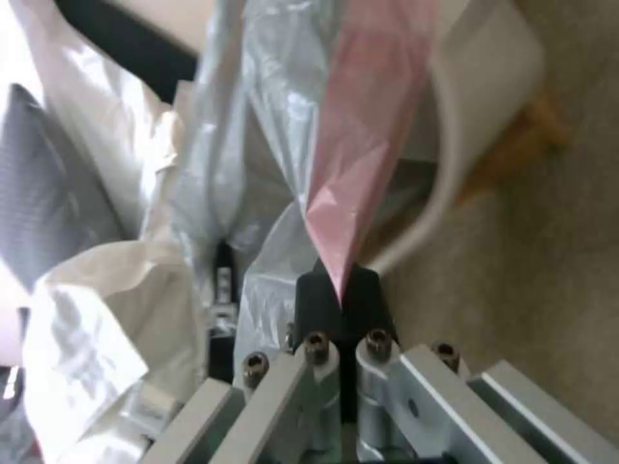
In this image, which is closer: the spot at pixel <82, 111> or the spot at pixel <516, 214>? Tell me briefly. Looks like the spot at pixel <516, 214>.
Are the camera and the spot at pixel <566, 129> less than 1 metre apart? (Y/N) Y
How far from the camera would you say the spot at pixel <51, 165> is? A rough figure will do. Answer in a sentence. Its depth is about 0.59 metres.
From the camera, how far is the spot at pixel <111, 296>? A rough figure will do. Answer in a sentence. It's roughly 0.39 metres from the lens.
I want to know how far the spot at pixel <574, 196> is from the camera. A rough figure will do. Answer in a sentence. It's about 0.48 metres away.
